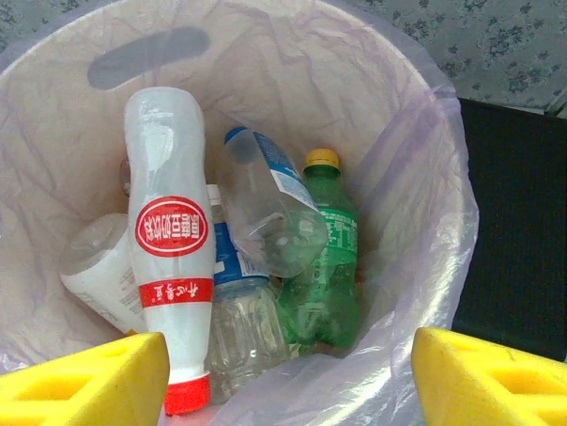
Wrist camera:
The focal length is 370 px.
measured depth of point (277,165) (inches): 10.5
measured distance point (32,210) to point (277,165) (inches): 6.5
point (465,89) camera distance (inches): 21.5
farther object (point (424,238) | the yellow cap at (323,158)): yellow cap at (323,158)
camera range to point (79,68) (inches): 9.8
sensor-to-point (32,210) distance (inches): 9.3
